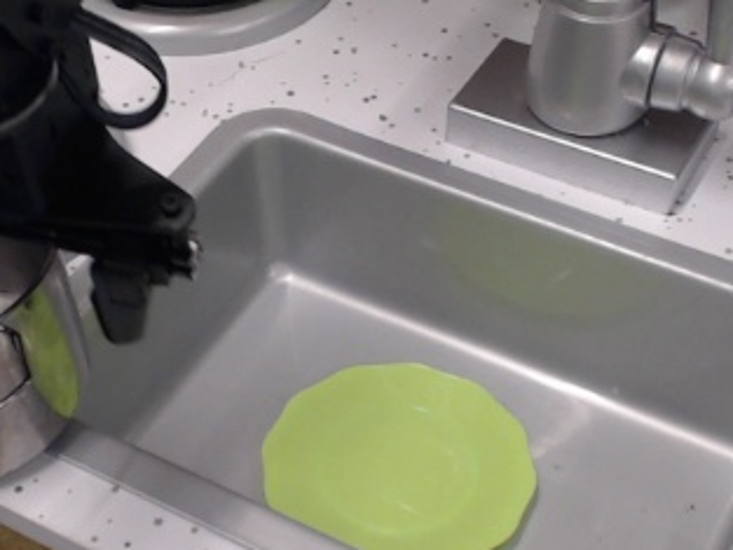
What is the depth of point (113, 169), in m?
0.383
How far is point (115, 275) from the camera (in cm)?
38.6
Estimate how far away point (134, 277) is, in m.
0.387
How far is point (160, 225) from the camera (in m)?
0.374
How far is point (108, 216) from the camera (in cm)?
37.5
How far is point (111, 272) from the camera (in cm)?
38.6
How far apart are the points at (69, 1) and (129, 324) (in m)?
0.111
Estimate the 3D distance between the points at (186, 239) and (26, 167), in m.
0.053
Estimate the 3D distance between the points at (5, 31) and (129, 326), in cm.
12.2
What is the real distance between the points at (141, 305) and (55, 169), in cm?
4.8
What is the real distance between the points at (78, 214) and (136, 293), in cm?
3.1
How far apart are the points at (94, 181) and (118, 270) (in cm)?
2.5
